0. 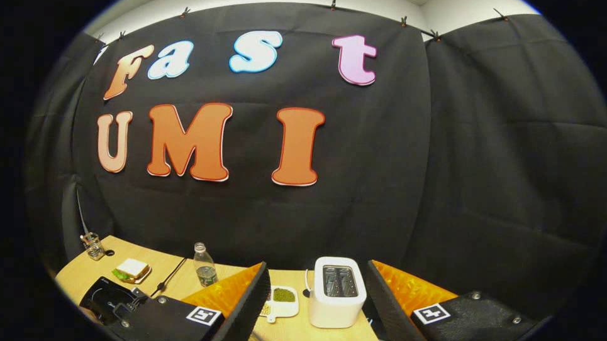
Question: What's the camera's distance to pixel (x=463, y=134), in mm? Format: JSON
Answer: {"value_mm": 625}

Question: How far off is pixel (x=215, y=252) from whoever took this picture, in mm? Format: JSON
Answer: {"value_mm": 744}

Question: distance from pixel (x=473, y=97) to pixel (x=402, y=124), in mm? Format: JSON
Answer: {"value_mm": 357}

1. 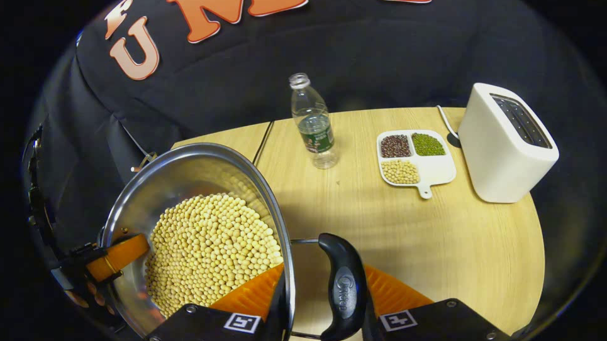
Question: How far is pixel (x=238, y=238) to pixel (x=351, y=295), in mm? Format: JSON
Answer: {"value_mm": 137}

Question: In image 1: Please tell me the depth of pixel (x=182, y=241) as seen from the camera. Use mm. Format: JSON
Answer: {"value_mm": 198}

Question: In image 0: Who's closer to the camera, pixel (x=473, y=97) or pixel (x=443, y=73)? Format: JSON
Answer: {"value": "pixel (x=473, y=97)"}

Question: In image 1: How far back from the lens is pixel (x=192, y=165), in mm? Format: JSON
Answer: {"value_mm": 208}

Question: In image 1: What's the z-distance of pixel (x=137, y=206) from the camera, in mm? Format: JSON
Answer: {"value_mm": 208}

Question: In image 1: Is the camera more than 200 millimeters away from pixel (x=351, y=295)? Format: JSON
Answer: {"value": false}

